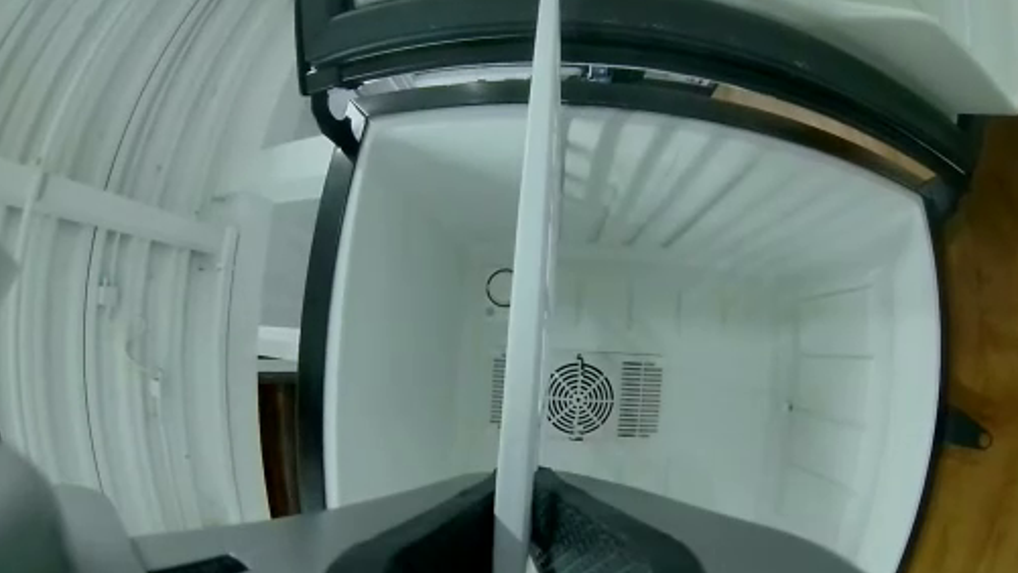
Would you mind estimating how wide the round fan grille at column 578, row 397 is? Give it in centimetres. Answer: 8.5 centimetres.
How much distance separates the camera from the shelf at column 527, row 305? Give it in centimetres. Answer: 9.3 centimetres.
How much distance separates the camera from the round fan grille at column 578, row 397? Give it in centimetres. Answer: 33.6 centimetres.
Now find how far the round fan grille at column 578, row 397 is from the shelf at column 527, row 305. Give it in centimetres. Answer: 26.7 centimetres.
